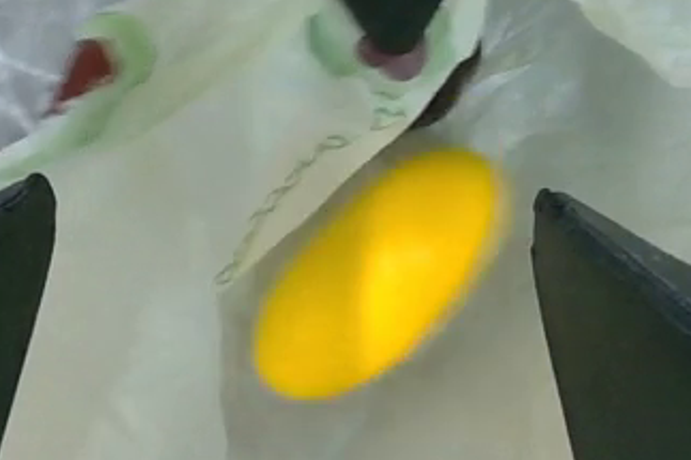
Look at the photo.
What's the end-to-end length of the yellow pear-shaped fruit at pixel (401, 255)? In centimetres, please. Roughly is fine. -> Around 13cm
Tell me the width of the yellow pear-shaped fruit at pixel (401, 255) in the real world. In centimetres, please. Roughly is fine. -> Around 6cm
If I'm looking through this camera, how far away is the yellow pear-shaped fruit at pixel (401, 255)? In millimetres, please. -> Around 313mm
